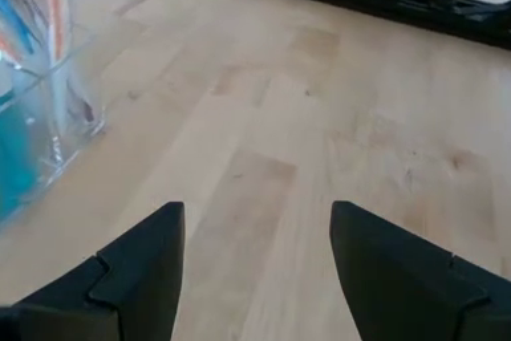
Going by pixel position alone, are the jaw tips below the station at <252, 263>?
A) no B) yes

A)

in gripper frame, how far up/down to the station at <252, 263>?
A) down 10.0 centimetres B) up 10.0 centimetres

A)

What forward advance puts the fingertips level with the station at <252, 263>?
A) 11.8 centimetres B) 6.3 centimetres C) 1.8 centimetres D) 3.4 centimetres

A)

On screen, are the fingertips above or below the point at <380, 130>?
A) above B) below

B)

